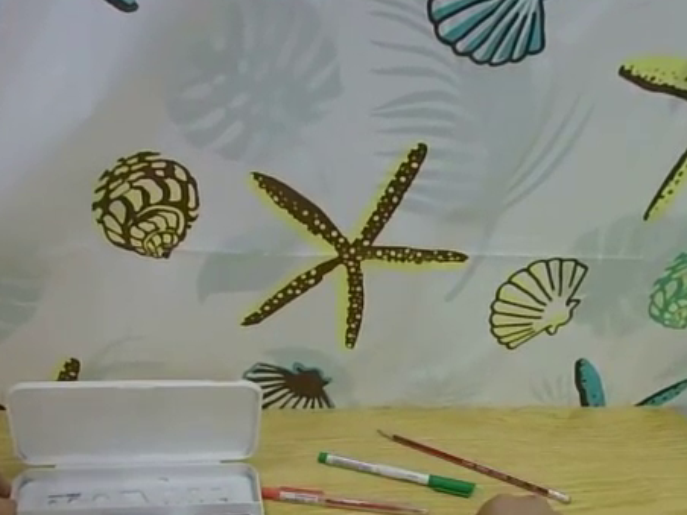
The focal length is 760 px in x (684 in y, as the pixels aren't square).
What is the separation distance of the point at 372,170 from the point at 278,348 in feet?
0.65

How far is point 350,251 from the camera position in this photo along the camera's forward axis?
0.65m

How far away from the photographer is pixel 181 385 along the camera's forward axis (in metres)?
0.60

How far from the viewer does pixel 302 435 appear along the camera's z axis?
2.286 ft

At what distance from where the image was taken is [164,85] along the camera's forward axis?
1.807 ft

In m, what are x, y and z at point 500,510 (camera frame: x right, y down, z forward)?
(0.106, 0.189, 0.505)

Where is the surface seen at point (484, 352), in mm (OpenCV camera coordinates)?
(134, 102, 738)

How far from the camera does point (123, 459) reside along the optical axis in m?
0.61

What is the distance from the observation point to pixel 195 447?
0.62 m

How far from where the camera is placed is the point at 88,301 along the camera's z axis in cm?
63.1

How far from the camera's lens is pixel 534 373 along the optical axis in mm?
770

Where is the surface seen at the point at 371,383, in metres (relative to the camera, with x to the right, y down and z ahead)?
(0.027, 0.136, 0.732)

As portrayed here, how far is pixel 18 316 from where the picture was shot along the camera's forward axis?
62.6 centimetres

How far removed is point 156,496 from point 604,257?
1.491ft
